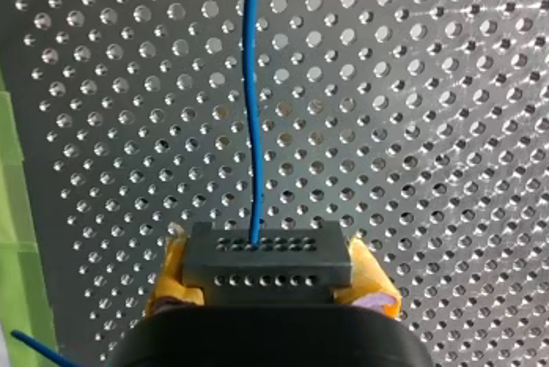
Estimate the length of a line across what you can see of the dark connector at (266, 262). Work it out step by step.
Physical size ≈ 4.2 cm
Opposite edges: (183, 264), (349, 262)
Apparent size = √((349 − 183)² + (264 − 262)²) = 166 px
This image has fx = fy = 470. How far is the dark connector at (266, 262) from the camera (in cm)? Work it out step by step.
Distance = focal length × physical size / apparent size = 470 × 4.2 / 166 = 11.9 cm
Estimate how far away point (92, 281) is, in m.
0.351
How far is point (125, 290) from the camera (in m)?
0.353
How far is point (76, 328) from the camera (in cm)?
36.8
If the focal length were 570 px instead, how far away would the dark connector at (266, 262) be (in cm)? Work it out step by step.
Distance = focal length × physical size / apparent size = 570 × 4.2 / 166 = 14.4 cm
